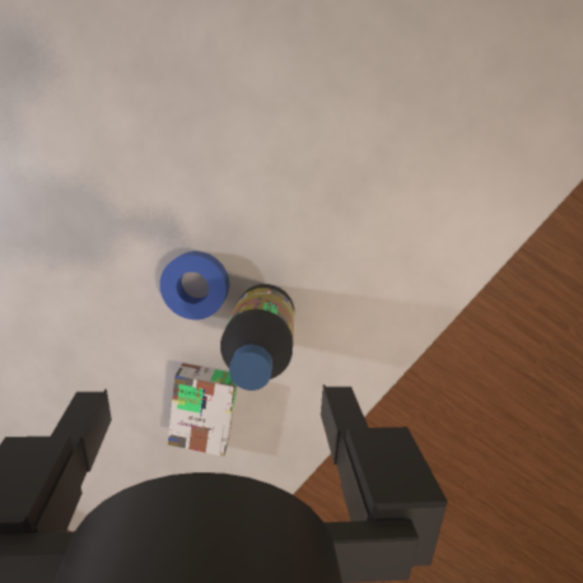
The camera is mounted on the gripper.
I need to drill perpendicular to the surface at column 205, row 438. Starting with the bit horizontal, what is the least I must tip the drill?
90°

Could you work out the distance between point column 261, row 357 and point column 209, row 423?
16.9 cm

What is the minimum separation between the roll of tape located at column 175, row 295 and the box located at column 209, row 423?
5.9 cm

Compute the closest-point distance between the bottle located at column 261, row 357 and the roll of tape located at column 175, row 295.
1.2 cm

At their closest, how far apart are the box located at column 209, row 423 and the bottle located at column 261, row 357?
4.6 cm

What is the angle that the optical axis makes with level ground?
73°

